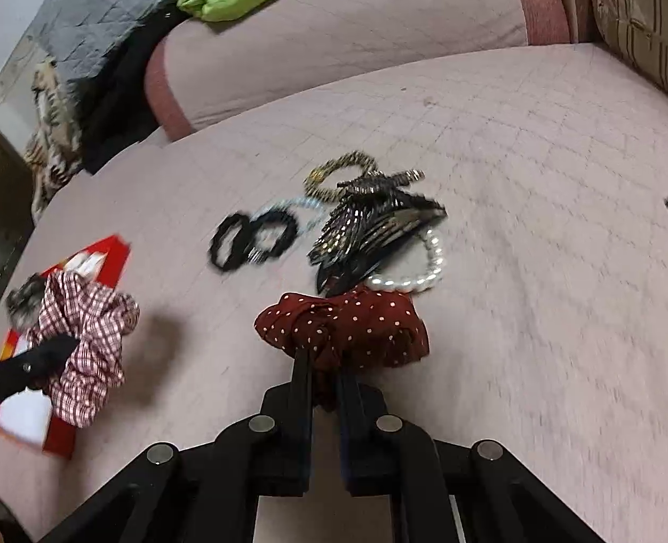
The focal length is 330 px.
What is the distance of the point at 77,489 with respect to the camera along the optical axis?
0.167 m

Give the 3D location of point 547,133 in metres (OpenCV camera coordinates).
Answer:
(0.193, -0.124, 0.230)

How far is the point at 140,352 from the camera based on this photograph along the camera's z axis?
24.1 cm

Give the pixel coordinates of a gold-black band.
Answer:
(334, 172)

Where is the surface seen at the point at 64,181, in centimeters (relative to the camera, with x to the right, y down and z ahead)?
(-76.0, -26.1, 67.2)

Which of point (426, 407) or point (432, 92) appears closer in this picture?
point (426, 407)

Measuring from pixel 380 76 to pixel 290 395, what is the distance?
44.2 cm

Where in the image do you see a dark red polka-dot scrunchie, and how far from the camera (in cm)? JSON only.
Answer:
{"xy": [350, 327], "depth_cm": 12.0}

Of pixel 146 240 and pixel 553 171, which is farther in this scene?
pixel 146 240

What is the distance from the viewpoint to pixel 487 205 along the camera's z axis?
0.211 m

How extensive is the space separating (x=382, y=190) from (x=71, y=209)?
71.3cm

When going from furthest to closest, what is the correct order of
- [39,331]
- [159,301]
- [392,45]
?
[392,45]
[159,301]
[39,331]

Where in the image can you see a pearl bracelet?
(420, 274)

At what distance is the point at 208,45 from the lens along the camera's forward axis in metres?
0.435

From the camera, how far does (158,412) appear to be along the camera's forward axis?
0.199 m

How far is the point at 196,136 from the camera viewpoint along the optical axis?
19.55 inches

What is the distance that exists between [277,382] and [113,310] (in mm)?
106

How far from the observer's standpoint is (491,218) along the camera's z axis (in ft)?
0.669

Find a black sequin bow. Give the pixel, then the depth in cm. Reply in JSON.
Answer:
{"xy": [377, 226], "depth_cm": 18.6}

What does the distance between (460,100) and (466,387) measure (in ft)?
0.949

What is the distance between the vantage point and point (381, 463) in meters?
0.068
